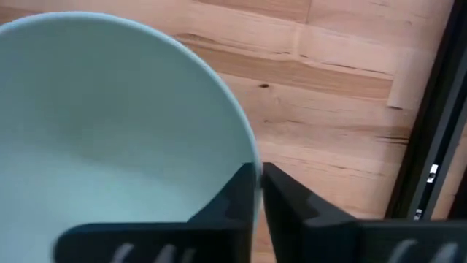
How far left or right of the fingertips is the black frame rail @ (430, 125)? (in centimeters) 13 centimeters to the right
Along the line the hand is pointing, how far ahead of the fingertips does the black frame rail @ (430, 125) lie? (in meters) 0.07 meters
